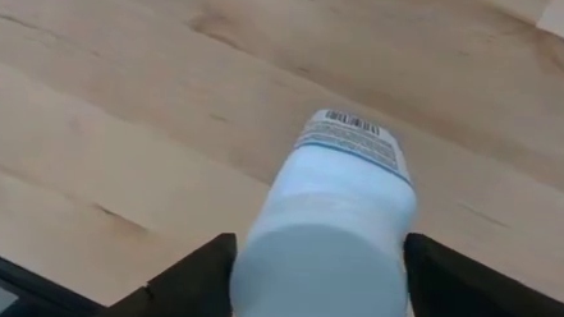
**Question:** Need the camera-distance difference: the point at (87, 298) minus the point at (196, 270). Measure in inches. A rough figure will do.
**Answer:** The point at (87, 298) is farther by 5 in.

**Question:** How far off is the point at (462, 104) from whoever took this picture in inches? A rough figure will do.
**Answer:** It's 6 in away.

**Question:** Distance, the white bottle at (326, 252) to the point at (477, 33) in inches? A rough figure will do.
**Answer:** Best guess: 4 in.

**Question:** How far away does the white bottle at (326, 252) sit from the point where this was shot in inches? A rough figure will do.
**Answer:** 3 in.

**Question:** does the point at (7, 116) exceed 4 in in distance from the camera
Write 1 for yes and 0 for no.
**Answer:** 1

